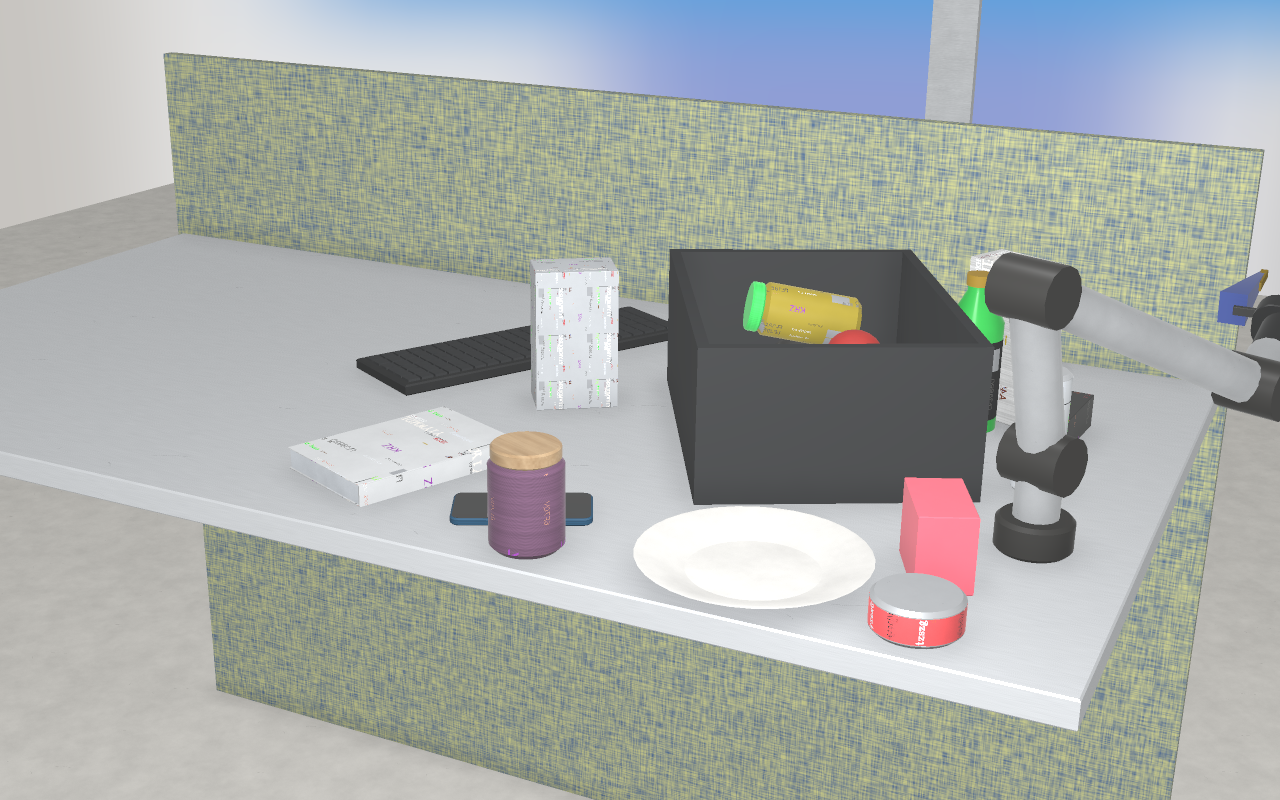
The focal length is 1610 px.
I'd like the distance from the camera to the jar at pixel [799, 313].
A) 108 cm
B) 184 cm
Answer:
B)
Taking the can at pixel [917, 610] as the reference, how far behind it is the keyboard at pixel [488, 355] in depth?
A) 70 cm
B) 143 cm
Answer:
A)
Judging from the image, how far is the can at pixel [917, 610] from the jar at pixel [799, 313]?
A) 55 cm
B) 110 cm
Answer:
A)
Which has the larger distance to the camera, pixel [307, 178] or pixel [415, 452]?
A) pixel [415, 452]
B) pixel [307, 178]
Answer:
B)
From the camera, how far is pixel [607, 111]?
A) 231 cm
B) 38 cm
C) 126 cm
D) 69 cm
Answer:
A)
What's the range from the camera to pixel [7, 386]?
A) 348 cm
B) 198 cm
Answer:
B)
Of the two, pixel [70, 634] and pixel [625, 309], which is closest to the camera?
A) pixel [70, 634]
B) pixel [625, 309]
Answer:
B)
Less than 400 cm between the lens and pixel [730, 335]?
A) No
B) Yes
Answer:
B)
